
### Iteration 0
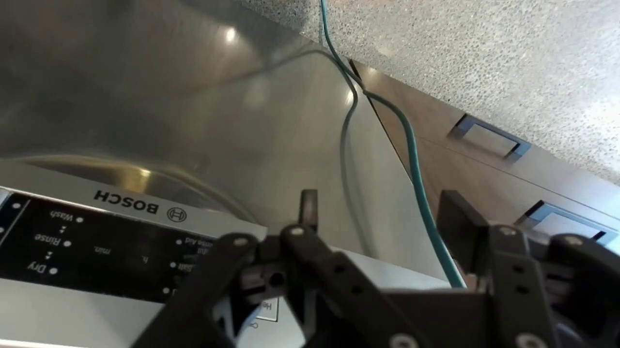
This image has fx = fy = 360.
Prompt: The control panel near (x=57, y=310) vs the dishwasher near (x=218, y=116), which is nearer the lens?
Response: control panel

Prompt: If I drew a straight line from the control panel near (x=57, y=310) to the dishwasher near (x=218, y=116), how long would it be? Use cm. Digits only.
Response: 24.7

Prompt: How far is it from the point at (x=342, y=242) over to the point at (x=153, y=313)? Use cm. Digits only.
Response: 16.5

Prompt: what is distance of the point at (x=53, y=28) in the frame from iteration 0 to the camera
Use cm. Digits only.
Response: 35.9


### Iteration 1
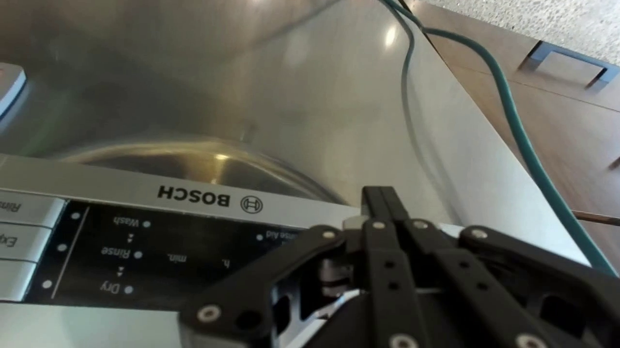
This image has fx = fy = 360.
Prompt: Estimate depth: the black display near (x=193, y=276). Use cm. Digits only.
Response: 15.5

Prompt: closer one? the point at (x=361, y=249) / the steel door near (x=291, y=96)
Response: point at (x=361, y=249)

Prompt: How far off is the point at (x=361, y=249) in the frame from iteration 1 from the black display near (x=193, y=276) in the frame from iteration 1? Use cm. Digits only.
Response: 8.0


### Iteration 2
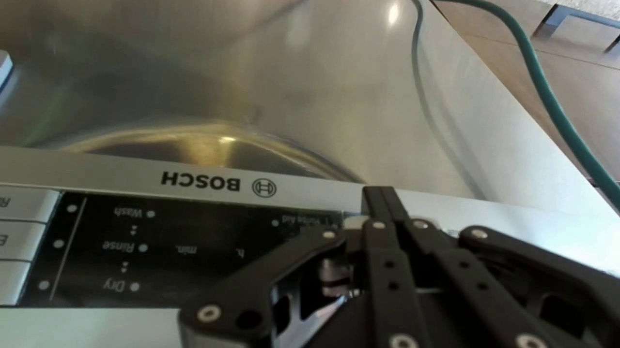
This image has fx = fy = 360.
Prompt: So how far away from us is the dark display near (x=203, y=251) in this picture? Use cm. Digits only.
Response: 14.4

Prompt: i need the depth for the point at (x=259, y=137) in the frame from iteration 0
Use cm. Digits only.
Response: 37.9

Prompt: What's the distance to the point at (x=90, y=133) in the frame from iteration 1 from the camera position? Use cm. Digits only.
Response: 21.1

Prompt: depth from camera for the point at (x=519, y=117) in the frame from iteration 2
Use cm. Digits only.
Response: 34.3

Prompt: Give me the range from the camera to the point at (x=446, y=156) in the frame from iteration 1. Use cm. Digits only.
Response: 32.4

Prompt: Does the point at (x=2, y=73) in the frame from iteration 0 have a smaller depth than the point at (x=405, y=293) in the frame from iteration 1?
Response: no

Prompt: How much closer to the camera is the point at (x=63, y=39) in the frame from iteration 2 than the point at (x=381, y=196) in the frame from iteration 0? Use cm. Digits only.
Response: 15.5

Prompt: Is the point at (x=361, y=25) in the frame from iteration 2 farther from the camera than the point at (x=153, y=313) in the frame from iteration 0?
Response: yes

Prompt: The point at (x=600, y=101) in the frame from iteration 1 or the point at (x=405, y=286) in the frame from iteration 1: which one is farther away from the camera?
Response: point at (x=600, y=101) in the frame from iteration 1

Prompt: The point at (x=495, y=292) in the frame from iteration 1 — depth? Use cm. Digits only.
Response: 8.6

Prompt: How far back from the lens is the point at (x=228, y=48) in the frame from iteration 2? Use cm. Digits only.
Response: 29.5

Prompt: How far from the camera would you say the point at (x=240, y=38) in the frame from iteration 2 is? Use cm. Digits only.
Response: 31.2

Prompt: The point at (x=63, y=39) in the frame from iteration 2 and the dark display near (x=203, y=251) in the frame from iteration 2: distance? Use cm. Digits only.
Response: 20.3

